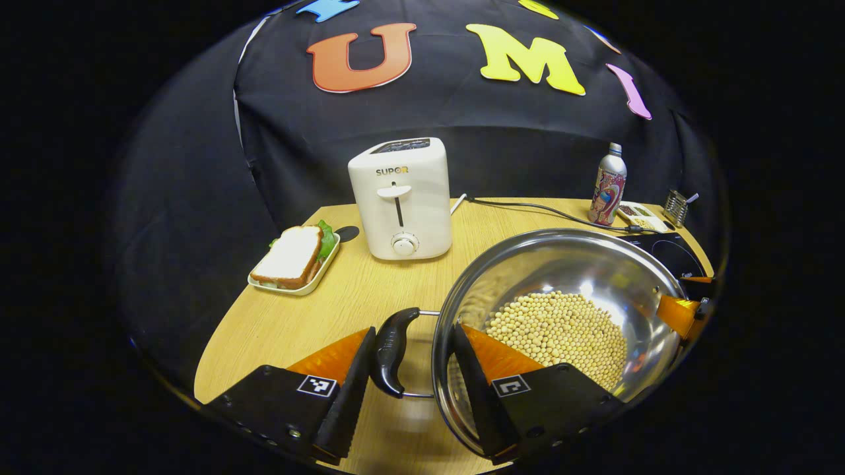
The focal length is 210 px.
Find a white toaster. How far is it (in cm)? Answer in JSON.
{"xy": [397, 172], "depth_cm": 20.7}
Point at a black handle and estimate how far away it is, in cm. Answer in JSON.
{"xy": [391, 340], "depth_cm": 12.2}
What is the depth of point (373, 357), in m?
0.110
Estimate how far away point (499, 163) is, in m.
0.486
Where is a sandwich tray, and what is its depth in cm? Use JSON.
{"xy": [304, 291], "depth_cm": 23.2}
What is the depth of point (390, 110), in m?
0.417
